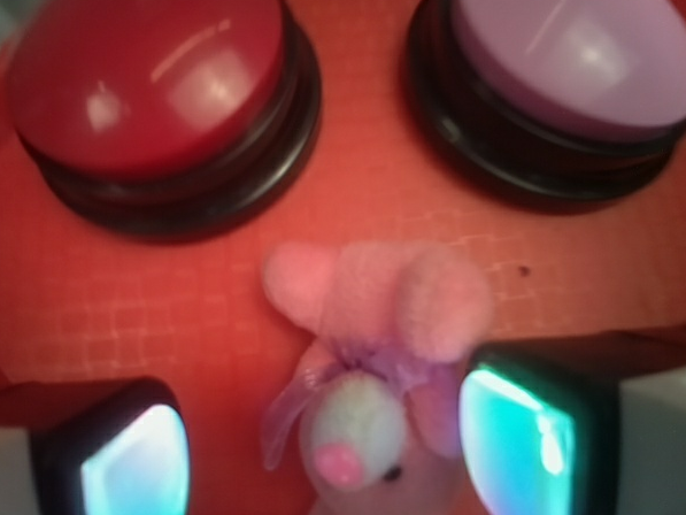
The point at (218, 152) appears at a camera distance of 85 mm.
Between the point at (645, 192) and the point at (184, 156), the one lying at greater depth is the point at (645, 192).
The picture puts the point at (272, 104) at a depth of 90 mm.
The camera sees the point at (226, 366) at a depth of 96 mm.
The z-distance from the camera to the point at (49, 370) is 94 mm.
